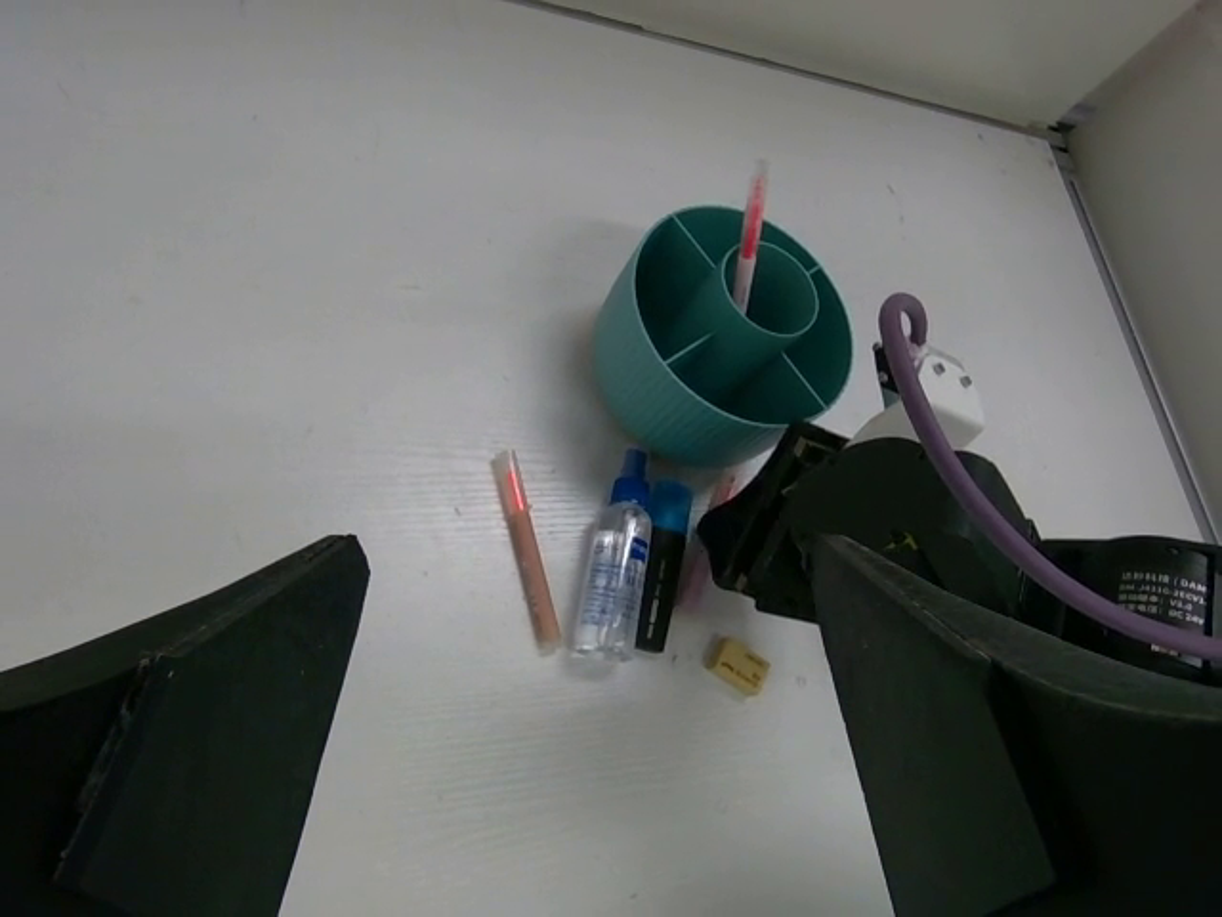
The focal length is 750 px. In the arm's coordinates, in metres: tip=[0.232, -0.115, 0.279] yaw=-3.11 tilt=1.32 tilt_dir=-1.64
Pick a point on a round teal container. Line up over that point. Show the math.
Round teal container: pixel (673, 323)
Spot straight below the gripper: (418, 698)
Offset right in the picture ≈ 0.122 m
Offset up in the picture ≈ 0.215 m
Picture right, in the arm's axes = (cos(yaw), sin(yaw)) = (cos(-3.11), sin(-3.11)) = (-1.000, -0.032)
Picture up, in the arm's axes = (-sin(yaw), cos(yaw)) = (0.032, -1.000)
Move = offset right × picture right + offset up × picture up = 0.122 × (-1.000, -0.032) + 0.215 × (0.032, -1.000) = (-0.115, -0.219) m
New position = tip + move = (0.232, -0.115) + (-0.115, -0.219) = (0.117, -0.334) m
Length of the move = √((-0.115)² + (-0.219)²) = 0.247 m
Lined up already (within 0.02 m)? 0.247 ≥ 0.02, so no
